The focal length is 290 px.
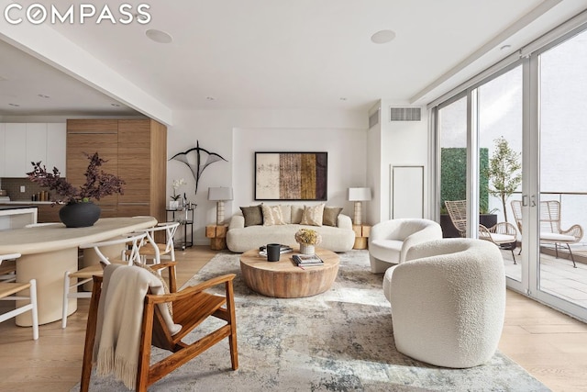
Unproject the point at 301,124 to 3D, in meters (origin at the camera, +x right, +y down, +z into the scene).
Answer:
(0.16, -1.45, 5.86)

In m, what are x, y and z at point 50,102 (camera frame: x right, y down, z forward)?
(-4.32, -1.67, 5.14)

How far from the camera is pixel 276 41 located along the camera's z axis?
10.3ft

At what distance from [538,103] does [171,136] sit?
5827 mm

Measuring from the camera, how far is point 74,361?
1915 millimetres

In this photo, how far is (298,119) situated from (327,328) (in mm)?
4385

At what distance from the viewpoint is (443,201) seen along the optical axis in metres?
4.82

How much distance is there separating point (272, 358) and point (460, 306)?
4.07ft

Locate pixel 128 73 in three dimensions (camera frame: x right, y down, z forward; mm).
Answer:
(-2304, -1707, 4035)

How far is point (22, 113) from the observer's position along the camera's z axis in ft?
19.1

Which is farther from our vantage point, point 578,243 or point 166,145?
point 166,145

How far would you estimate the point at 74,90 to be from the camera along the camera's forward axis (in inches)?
177

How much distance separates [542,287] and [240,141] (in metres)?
5.23

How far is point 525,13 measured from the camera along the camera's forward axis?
263cm

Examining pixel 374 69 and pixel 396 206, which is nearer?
pixel 374 69

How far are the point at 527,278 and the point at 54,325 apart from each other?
4.59 metres

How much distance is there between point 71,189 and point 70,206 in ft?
0.59

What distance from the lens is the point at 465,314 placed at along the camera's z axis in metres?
1.76

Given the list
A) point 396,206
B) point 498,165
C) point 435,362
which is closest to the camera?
point 435,362

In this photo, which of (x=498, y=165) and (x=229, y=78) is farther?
(x=229, y=78)

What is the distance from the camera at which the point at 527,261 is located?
3090 millimetres

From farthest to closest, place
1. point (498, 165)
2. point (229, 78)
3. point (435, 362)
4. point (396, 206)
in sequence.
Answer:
1. point (396, 206)
2. point (229, 78)
3. point (498, 165)
4. point (435, 362)

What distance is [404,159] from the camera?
17.0 ft
